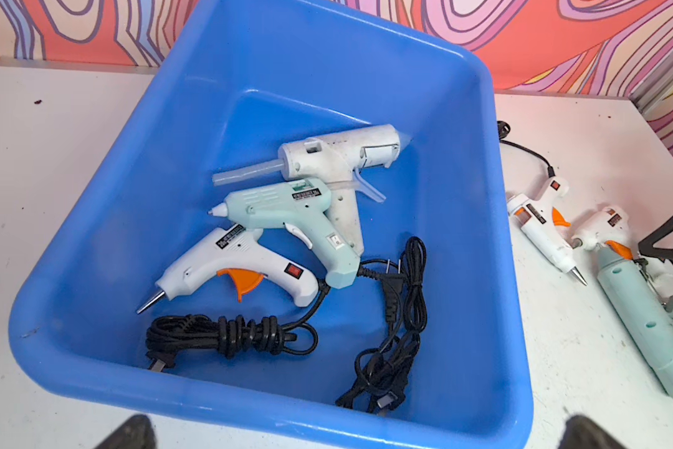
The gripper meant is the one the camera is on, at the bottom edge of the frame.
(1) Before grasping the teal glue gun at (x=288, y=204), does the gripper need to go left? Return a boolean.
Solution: true
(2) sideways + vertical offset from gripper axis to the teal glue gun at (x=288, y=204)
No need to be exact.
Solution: left 2 inches, down 4 inches
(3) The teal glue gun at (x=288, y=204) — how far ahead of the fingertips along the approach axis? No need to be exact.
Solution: 11 inches
